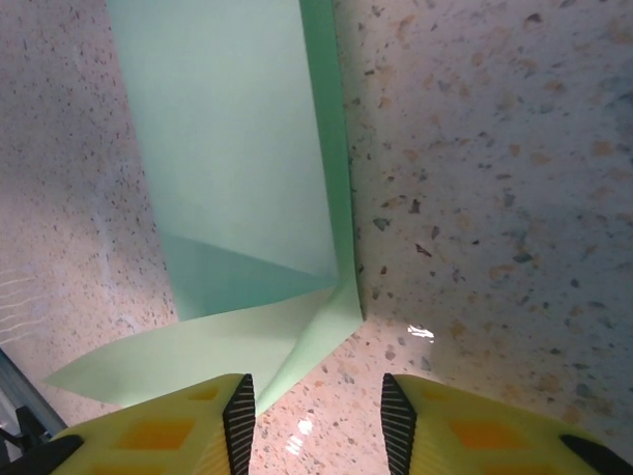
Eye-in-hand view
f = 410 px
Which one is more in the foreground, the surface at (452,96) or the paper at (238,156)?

surface at (452,96)

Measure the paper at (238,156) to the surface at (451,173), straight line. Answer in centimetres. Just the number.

6.7

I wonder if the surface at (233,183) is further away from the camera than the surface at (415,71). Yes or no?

Yes

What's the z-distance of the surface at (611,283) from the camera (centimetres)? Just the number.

7.1

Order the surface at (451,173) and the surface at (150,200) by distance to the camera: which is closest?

surface at (451,173)

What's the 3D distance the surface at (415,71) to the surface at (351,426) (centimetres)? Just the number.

9.9

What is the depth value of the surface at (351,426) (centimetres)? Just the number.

12.1

